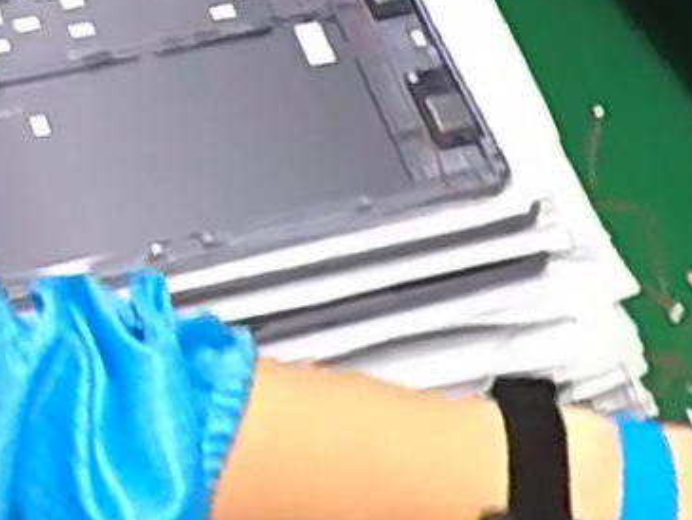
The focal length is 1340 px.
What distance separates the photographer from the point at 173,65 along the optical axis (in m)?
0.53

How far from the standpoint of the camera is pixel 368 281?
1.611ft

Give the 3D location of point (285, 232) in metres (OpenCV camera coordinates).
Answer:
(-0.022, -0.010, 0.487)

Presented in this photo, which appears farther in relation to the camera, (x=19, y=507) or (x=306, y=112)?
(x=306, y=112)

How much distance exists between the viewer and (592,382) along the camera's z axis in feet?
1.67

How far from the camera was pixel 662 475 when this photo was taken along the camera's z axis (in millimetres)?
444

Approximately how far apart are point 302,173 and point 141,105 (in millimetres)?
70

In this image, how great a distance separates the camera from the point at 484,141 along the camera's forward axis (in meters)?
0.51

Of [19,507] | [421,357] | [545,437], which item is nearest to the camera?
[19,507]

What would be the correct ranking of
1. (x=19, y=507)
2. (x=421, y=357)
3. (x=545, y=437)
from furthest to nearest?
(x=421, y=357) > (x=545, y=437) > (x=19, y=507)

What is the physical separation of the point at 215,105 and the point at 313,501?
177mm

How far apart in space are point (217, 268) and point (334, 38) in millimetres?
120

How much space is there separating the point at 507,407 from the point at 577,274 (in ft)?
0.28

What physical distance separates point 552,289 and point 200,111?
14.9 centimetres

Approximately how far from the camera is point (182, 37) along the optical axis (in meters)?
0.53

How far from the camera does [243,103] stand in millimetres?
518

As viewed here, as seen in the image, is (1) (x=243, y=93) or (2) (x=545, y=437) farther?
(1) (x=243, y=93)

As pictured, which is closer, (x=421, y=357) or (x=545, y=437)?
(x=545, y=437)

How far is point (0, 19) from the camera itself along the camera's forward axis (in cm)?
53.0

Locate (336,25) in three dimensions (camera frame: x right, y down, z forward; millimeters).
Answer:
(-4, -96, 546)

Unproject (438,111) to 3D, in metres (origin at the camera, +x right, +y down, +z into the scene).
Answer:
(0.036, -0.058, 0.524)

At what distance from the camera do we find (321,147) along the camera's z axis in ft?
1.68

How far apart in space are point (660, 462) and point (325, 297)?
0.13 m
